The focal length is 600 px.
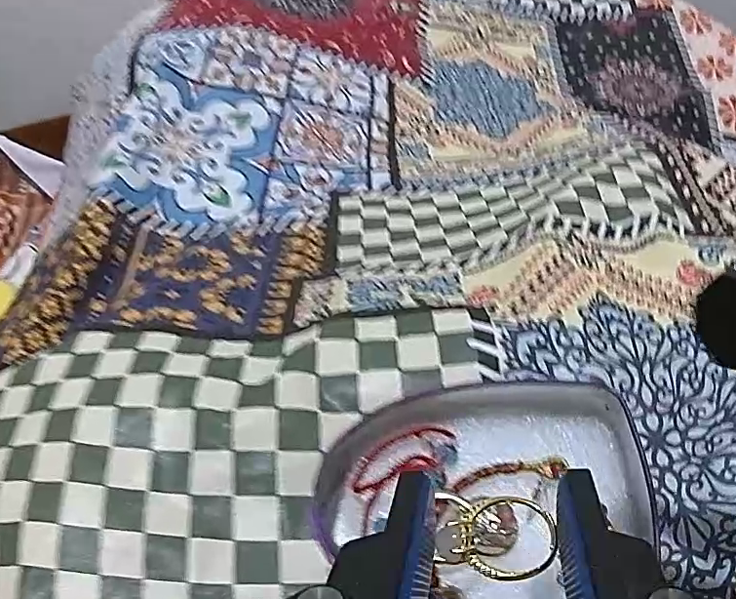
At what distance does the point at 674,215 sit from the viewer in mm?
292

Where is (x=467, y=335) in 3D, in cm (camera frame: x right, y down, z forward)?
(3.7, 1.3, 22.1)

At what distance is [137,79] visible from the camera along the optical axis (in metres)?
0.412

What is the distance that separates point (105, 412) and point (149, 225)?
0.166 meters

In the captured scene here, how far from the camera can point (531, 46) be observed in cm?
56.9

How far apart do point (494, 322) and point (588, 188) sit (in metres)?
0.128

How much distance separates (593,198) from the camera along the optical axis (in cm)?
30.1

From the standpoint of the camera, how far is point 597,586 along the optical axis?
0.254ft

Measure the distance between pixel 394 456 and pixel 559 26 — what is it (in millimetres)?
565

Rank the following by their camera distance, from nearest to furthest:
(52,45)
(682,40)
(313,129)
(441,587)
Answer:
(441,587) < (313,129) < (682,40) < (52,45)

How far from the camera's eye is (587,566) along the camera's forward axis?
0.083 m

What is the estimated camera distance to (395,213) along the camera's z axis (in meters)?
0.353

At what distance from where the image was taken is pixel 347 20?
52.0cm

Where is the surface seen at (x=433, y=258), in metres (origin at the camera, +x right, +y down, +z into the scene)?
(0.032, -0.021, 0.299)

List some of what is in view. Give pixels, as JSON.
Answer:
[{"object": "heart-shaped clear tray", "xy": [623, 438]}]

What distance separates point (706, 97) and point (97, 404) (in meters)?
0.575

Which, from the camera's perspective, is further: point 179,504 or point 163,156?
point 163,156

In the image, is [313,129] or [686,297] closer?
[686,297]
